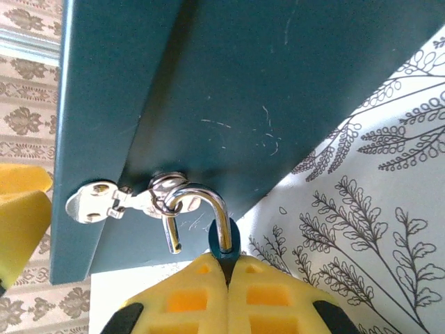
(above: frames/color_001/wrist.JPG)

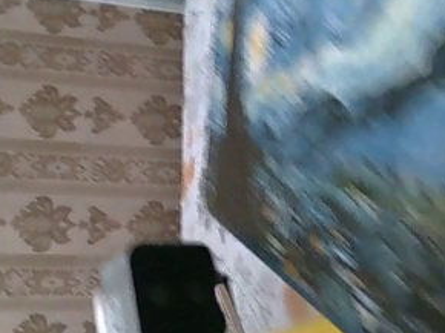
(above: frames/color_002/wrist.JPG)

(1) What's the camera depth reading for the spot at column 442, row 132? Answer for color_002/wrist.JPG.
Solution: Around 9.1 cm.
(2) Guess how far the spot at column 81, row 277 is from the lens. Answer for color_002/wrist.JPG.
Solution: Around 74.6 cm.
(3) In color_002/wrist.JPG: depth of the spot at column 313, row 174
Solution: Around 13.7 cm.
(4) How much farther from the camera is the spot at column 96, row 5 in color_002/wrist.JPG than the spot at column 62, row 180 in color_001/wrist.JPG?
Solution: 75.4 cm.
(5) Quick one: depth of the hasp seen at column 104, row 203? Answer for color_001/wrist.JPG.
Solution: Around 7.6 cm.
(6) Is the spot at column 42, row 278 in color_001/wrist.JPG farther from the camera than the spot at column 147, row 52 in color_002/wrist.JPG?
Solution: Nope.
